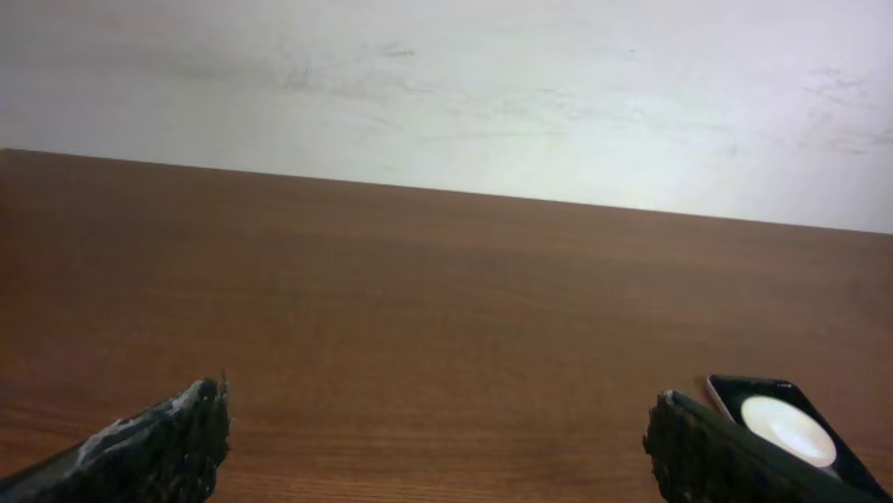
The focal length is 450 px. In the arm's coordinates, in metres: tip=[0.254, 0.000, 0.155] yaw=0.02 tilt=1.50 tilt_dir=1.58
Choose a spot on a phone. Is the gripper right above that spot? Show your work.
Phone: at (763, 404)
Spot straight below the gripper: below the image
Error right in the image ≈ 0.253 m
Error up in the image ≈ 0.169 m
Image right, in the arm's axes = (cos(yaw), sin(yaw)) = (cos(0.02), sin(0.02)) = (1.000, 0.020)
Image up, in the arm's axes = (-sin(yaw), cos(yaw)) = (-0.020, 1.000)
Move = error right · image right + error up · image up = 0.253 · (1.000, 0.020) + 0.169 · (-0.020, 1.000) = (0.250, 0.174) m
Target = tip + move = (0.254, 0.000) + (0.250, 0.174) = (0.504, 0.174) m
Distance to move = √(0.250² + 0.174²) = 0.305 m
Lined up (within 0.02 m)? 0.305 ≥ 0.02, so no
